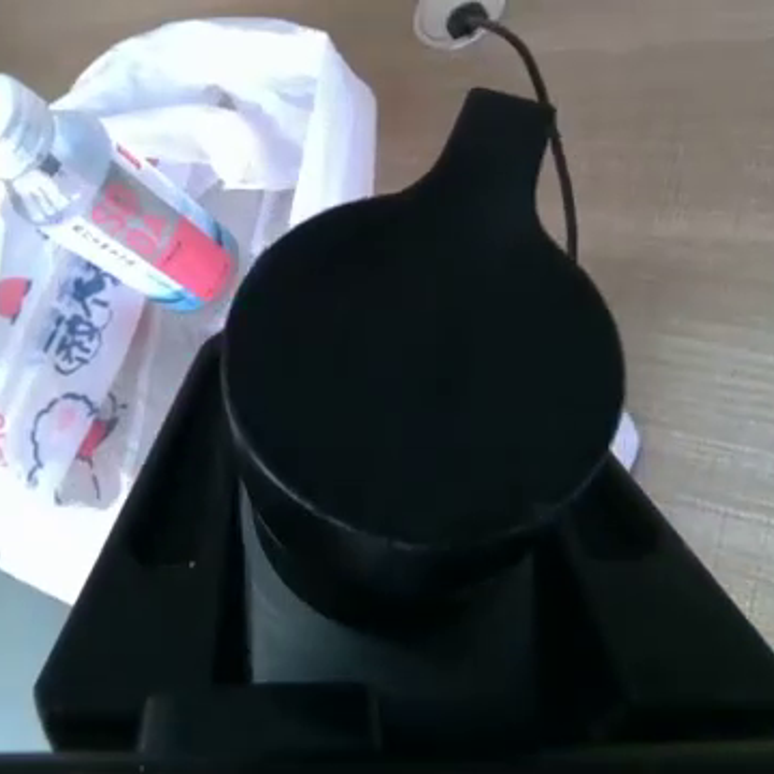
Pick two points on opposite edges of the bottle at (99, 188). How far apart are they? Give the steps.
Actual size ~ 5.3 cm
Edges: (55, 241), (128, 154)
Size in the image = sqrt((128 - 55)**2 + (241 - 154)**2) = 114 px
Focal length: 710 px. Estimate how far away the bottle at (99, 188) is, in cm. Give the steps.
Depth = focal length * actual size / size in the image = 710 * 5.3 / 114 = 33.0 cm
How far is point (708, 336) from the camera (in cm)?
31.0
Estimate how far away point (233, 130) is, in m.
0.42
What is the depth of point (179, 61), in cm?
40.7
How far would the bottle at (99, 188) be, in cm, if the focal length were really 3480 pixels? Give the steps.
Depth = focal length * actual size / size in the image = 3480 * 5.3 / 114 = 161.8 cm
